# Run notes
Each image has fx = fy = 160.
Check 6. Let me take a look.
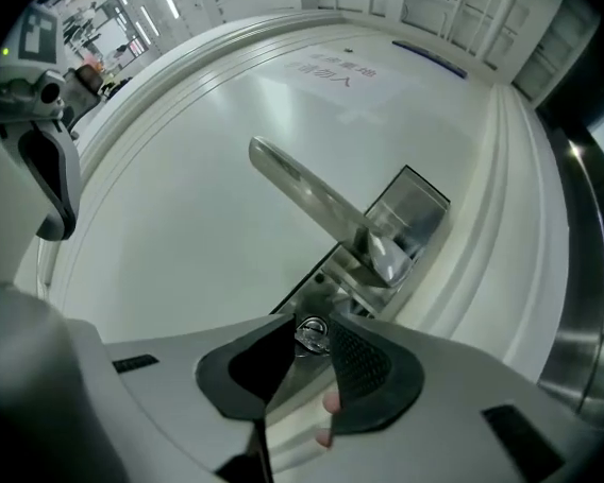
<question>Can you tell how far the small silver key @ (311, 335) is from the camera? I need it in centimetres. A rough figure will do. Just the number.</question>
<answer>13</answer>
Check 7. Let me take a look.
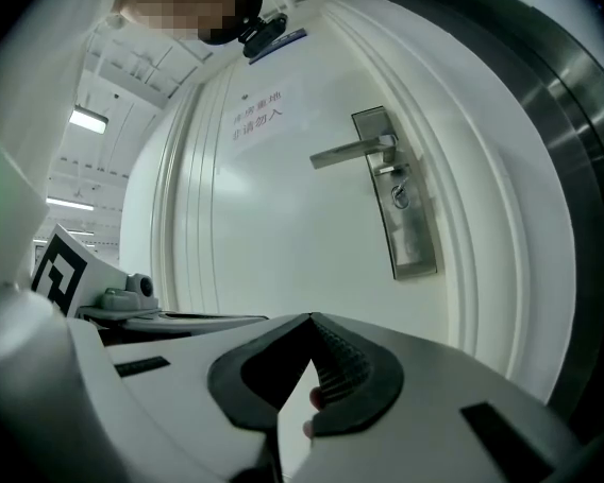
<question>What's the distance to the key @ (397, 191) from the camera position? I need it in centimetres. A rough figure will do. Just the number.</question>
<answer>23</answer>
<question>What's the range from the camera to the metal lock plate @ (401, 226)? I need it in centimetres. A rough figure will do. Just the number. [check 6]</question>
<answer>14</answer>
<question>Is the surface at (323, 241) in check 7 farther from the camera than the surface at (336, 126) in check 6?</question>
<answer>yes</answer>
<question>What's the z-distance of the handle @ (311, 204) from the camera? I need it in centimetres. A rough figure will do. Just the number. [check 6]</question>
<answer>9</answer>
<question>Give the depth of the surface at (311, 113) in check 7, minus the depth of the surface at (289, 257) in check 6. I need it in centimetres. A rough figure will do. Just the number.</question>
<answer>17</answer>
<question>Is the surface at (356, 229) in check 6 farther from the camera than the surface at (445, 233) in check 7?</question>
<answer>no</answer>
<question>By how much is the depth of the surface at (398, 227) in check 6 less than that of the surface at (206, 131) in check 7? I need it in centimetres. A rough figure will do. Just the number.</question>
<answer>38</answer>
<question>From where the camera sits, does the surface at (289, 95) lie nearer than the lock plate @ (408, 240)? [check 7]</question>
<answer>no</answer>
